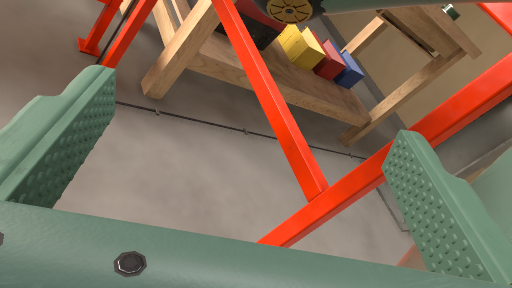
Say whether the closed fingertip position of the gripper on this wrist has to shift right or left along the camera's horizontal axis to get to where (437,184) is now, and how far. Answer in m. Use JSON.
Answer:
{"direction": "right", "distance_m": 0.057}

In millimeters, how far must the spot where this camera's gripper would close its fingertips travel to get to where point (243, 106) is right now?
1716

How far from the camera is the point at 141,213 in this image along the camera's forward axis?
42.65 inches

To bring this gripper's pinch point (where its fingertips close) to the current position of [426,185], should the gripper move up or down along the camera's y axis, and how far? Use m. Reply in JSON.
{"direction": "down", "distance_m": 0.022}

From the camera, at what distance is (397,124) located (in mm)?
3442

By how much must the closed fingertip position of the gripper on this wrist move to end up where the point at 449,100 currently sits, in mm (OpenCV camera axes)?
(234, -44, 315)

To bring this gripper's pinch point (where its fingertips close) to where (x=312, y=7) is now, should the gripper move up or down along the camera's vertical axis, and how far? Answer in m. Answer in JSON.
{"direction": "up", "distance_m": 0.105}

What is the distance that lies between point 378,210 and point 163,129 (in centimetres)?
133.1

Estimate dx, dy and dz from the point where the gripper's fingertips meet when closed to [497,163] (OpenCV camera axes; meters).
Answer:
(0.156, 0.021, 0.097)

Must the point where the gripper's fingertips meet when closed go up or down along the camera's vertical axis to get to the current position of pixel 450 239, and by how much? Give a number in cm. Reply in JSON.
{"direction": "down", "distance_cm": 3.6}

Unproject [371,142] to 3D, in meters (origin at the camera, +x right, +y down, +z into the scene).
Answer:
(0.833, -0.011, 2.772)

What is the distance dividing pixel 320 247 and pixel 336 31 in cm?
303.6

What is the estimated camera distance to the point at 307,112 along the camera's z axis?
7.670 feet

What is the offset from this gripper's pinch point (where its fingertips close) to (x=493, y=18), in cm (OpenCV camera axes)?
(27.6, -13.7, 29.5)

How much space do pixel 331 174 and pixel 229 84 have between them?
709 mm

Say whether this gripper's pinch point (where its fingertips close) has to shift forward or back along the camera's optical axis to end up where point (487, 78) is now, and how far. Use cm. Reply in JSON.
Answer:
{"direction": "forward", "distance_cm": 28.9}

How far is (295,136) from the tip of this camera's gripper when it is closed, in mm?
486

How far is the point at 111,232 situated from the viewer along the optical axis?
0.203 ft

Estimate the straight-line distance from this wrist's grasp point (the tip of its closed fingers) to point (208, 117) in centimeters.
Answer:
146.8

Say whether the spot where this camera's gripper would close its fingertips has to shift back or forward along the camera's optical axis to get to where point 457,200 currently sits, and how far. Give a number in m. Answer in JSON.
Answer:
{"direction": "back", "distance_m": 0.036}
